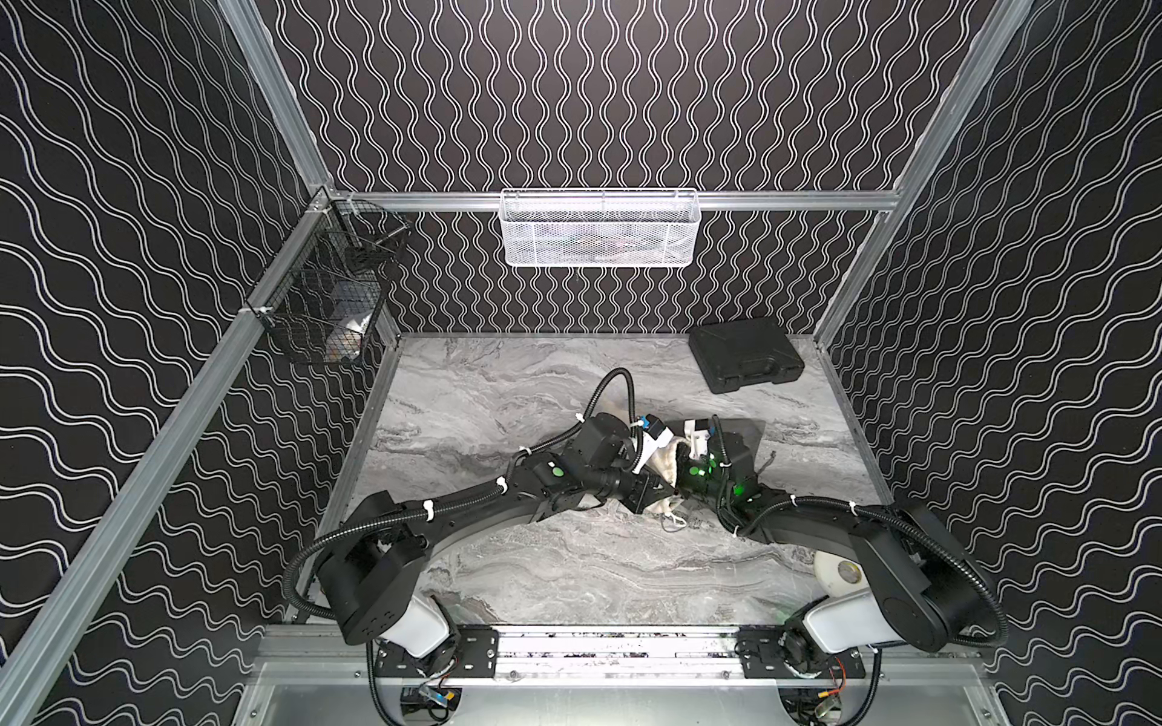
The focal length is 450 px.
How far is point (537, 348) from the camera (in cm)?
120.8
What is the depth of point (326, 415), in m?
0.97
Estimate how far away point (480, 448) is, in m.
1.01
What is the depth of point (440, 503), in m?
0.50
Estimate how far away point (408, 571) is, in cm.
42.4
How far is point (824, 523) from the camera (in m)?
0.55
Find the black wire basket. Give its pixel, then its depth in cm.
(344, 244), 97.9 cm
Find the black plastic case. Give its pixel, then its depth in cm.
(729, 356), 110.7 cm
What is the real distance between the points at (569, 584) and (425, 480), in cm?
37.6
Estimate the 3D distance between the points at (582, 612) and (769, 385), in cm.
70.1
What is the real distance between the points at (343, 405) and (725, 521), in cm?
85.6
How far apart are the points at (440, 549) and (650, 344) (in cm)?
85.8
